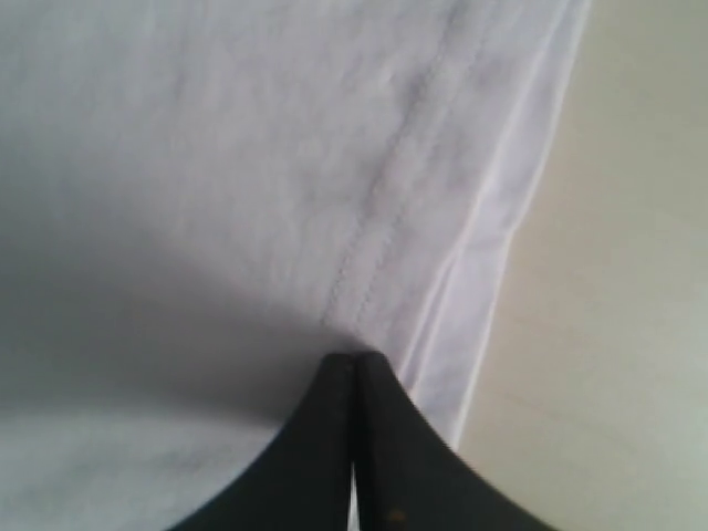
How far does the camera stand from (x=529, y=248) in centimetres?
12.4

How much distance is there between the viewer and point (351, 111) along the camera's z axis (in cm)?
11.3

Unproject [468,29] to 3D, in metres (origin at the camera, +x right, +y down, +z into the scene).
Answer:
(0.024, -0.045, 0.114)

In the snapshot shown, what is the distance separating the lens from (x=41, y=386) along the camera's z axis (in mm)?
113

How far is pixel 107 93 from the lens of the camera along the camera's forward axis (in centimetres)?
10.7

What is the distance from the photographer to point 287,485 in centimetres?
7.0

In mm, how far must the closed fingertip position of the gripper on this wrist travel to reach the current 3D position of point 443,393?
20

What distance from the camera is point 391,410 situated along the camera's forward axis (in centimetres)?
9.1

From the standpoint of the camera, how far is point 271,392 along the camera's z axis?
0.118 metres

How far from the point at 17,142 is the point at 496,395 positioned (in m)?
0.115

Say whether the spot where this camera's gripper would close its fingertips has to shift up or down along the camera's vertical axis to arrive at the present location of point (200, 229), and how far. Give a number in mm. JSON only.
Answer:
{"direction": "up", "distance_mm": 37}

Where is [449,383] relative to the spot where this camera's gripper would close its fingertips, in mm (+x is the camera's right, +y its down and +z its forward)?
(21, -2, 5)

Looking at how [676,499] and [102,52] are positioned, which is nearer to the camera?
[102,52]

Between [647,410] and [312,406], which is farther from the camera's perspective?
[647,410]

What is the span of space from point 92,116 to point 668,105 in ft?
0.396

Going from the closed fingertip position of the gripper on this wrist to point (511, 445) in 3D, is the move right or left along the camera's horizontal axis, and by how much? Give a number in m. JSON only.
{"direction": "right", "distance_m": 0.036}

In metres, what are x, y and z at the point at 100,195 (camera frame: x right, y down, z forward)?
(-0.050, -0.010, 0.109)

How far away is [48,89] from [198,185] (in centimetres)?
3.3

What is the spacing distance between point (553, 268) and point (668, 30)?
0.056 m

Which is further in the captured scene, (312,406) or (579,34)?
(579,34)

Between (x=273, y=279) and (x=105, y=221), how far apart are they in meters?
0.035

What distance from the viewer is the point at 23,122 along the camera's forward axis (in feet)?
0.349

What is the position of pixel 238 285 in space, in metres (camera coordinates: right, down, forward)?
(-0.024, 0.009, 0.113)

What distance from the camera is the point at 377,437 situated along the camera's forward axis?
0.083 meters

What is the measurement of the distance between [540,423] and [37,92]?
0.423 feet
